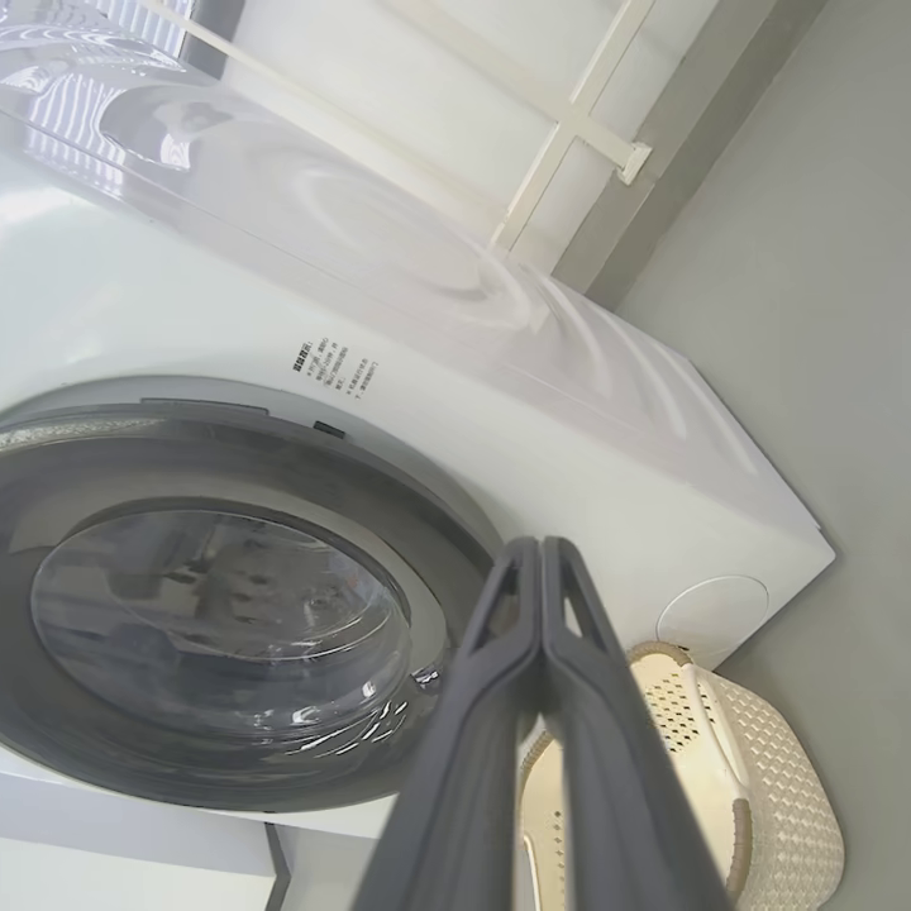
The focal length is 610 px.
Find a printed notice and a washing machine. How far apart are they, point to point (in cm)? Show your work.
Printed notice: pixel (340, 368), depth ≈ 37.6 cm
Washing machine: pixel (161, 409), depth ≈ 34.6 cm
Difference across the image ≈ 9.7 cm
Depth difference = 37.6 - 34.6 = 3.0 cm
Straight-line distance = √(difference across the image² + depth difference²) = √(9.7² + 3.0²) = 10.2 cm
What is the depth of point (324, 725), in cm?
57.1
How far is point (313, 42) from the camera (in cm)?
92.1
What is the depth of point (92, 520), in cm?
40.3
